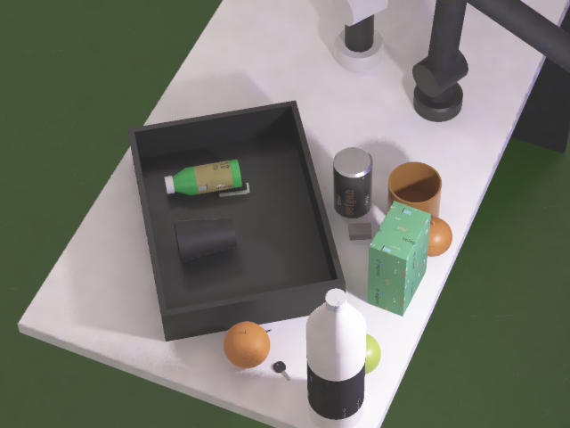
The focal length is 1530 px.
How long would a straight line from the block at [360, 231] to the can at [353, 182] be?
Approximately 0.3 feet
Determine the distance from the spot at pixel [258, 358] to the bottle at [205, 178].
Approximately 1.2 feet
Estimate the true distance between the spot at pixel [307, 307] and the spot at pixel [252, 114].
Approximately 1.3 feet
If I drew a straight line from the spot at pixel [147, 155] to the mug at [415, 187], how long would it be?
Approximately 1.6 feet
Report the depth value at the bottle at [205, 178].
Approximately 8.7 feet
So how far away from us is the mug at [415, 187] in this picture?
Approximately 8.7 feet
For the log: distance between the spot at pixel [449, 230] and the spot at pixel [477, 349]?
Approximately 2.6 feet
